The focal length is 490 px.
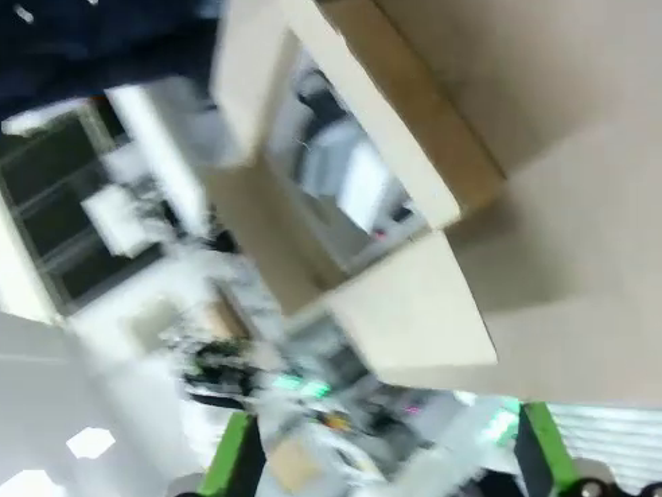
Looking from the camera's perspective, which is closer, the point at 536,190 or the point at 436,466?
the point at 536,190

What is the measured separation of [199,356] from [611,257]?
766 millimetres

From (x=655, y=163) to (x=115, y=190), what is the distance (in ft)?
16.91

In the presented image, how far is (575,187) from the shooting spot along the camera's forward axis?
388 millimetres

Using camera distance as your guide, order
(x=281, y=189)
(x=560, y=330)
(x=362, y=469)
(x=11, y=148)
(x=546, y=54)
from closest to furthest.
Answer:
(x=546, y=54)
(x=560, y=330)
(x=281, y=189)
(x=362, y=469)
(x=11, y=148)

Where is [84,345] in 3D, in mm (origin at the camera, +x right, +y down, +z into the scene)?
(-2719, 1009, 4784)

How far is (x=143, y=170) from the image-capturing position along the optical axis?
15.623ft

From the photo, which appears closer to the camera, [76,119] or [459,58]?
[459,58]

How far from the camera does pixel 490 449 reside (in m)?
0.92

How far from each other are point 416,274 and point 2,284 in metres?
5.31

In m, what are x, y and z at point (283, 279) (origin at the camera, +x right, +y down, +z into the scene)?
(-0.077, 0.049, 0.779)

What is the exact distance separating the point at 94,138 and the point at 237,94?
5.42m

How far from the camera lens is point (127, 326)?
16.339ft

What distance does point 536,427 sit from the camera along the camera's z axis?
124 mm

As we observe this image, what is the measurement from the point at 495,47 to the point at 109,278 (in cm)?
537.0

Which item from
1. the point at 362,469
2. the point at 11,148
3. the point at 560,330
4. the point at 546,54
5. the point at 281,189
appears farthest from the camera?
the point at 11,148

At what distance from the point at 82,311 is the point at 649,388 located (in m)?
5.40

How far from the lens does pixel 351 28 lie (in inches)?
17.69

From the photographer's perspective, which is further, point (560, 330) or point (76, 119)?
point (76, 119)

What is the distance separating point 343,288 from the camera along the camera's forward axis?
0.70m

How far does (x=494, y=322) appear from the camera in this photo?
1.975 feet

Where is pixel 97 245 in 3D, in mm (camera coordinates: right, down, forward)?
(-2632, -63, 5056)

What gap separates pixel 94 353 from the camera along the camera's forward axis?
4807mm
